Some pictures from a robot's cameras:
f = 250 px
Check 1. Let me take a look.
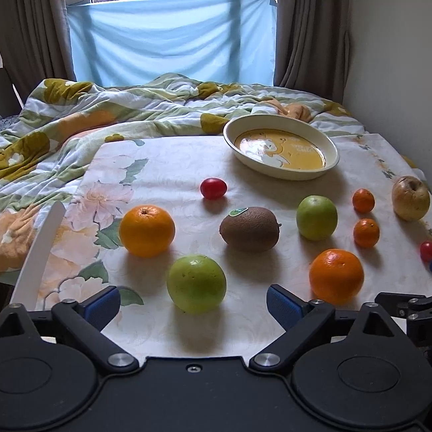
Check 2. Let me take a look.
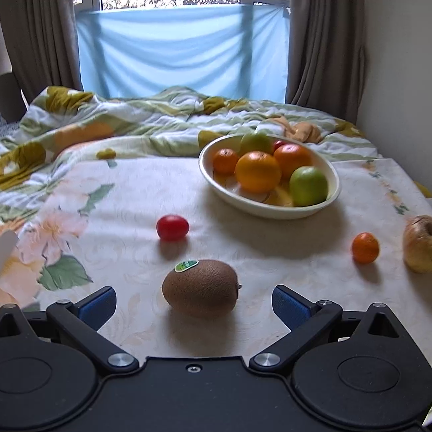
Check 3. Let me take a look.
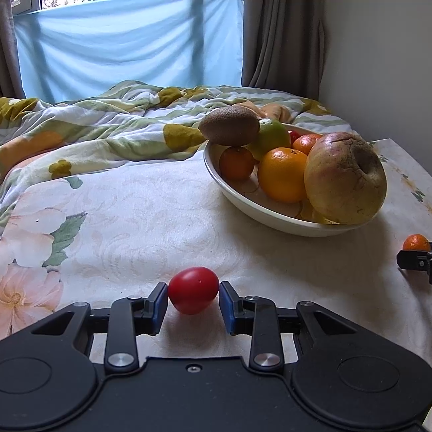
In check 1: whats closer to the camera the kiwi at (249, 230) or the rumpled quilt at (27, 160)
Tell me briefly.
Going with the kiwi.
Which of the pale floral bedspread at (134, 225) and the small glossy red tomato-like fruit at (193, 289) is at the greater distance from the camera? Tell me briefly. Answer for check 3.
That's the pale floral bedspread.
